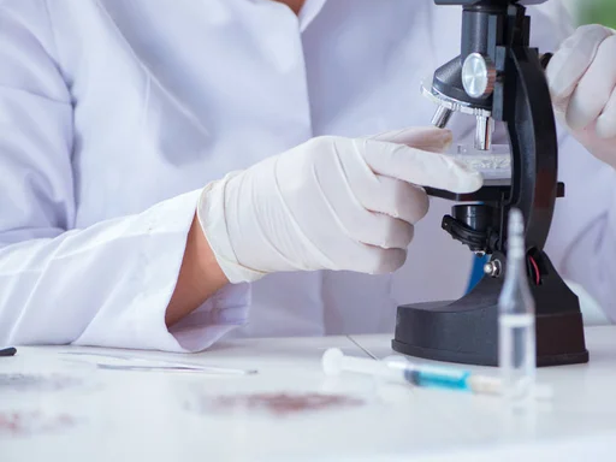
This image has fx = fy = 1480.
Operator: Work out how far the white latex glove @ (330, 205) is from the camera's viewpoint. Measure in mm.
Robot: It's 922 mm away.
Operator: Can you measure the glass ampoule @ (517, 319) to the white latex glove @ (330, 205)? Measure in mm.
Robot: It comes to 180 mm.
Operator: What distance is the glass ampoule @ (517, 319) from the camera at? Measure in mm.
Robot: About 787 mm from the camera.
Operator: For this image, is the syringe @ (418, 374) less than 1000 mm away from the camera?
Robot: Yes.
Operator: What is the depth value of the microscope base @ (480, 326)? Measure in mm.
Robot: 883 mm or so.
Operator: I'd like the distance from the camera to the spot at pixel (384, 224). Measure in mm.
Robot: That's 922 mm.
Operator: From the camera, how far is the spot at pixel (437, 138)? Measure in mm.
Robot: Depth: 976 mm.
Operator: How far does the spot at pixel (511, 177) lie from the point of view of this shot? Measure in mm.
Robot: I'd estimate 885 mm.
